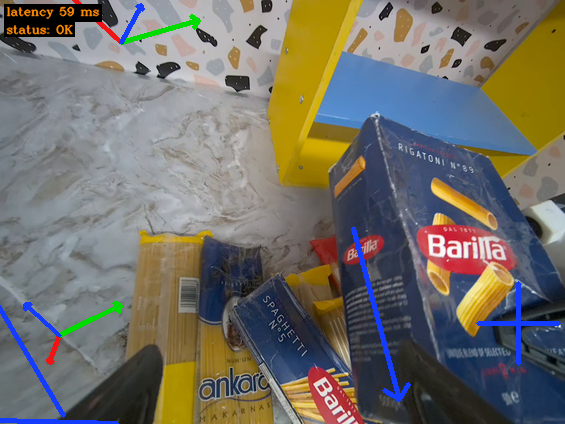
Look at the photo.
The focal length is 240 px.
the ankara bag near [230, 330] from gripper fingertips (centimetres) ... 19.1
